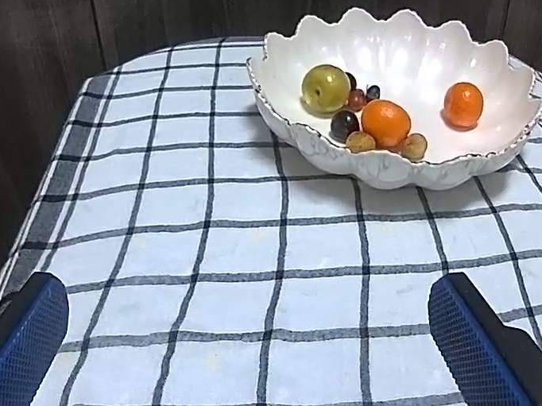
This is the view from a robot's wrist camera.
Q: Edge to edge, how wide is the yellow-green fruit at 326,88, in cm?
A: I'd estimate 4.8 cm.
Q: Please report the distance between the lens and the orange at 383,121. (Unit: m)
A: Approximately 0.424 m.
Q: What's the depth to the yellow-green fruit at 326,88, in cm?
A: Close to 47.0 cm.
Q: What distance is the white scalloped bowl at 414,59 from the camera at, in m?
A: I'd say 0.538 m.
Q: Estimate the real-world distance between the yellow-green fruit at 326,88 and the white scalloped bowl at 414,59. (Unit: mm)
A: Straight line: 143 mm.
